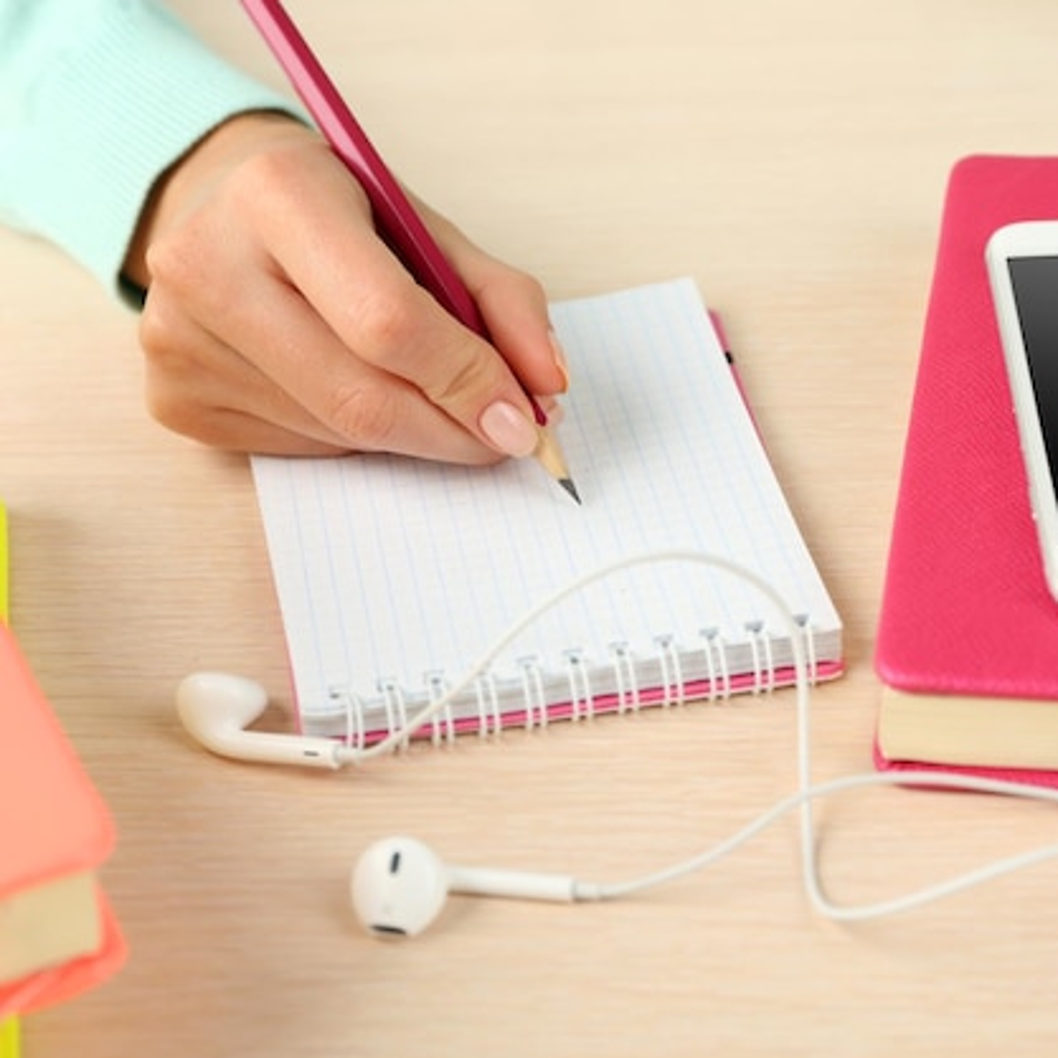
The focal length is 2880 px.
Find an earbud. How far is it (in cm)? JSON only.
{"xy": [427, 884], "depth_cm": 50.6}
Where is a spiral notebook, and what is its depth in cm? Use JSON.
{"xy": [529, 539], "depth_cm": 57.4}
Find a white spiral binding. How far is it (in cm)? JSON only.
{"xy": [582, 696], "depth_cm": 54.4}
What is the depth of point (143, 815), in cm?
52.7
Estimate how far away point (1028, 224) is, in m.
0.61
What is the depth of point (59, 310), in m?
0.64
